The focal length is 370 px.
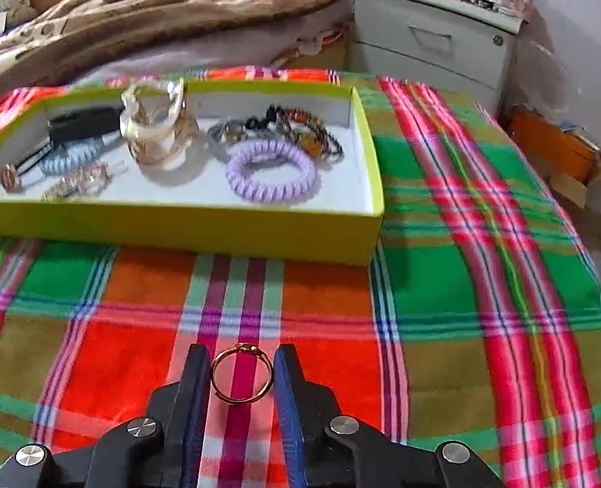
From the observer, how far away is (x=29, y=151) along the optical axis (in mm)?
242

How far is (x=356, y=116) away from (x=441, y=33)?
641 millimetres

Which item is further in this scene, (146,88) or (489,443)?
(146,88)

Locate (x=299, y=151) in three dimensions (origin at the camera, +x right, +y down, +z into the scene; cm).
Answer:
(0.0, -5.8, 22.6)

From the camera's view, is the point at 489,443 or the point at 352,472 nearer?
the point at 352,472

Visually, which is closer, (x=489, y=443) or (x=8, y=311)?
(x=489, y=443)

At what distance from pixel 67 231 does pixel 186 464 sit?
15.3 cm

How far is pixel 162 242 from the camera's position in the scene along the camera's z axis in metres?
0.170

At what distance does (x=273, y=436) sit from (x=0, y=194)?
0.820 ft

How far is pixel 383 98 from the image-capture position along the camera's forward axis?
32.3cm

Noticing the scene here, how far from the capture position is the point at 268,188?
202 millimetres

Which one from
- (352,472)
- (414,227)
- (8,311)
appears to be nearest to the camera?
(352,472)

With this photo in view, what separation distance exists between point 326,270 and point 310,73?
254mm

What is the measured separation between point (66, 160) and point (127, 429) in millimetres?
219

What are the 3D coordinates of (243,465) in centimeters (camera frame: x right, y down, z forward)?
(-1.7, 7.7, 11.1)

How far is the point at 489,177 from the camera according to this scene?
9.56 inches

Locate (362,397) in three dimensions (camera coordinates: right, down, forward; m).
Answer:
(0.026, 0.058, 0.132)

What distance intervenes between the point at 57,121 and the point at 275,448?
28.2 centimetres

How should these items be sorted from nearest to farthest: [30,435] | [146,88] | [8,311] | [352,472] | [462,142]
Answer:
1. [352,472]
2. [30,435]
3. [8,311]
4. [146,88]
5. [462,142]

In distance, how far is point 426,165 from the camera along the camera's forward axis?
249mm

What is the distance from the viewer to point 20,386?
0.376 ft

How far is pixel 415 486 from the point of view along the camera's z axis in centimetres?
6.5

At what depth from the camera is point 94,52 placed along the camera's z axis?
0.462m
